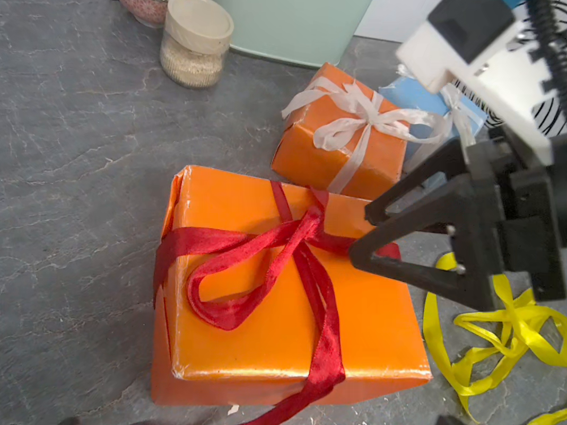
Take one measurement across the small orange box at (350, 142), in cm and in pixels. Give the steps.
True size ≈ 14.7 cm
Edges: (283, 110), (402, 167)
Apparent size = √((402 - 283)² + (167 - 110)²) = 132 px
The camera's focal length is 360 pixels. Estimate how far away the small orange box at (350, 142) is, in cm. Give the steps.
Distance from the camera = focal length · true size / apparent size = 360 · 14.7 / 132 = 40.1 cm
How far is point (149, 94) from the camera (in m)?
0.431
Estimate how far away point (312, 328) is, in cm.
22.7
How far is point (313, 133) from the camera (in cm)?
38.0
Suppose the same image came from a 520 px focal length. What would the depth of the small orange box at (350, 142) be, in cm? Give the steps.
Distance from the camera = focal length · true size / apparent size = 520 · 14.7 / 132 = 57.9 cm
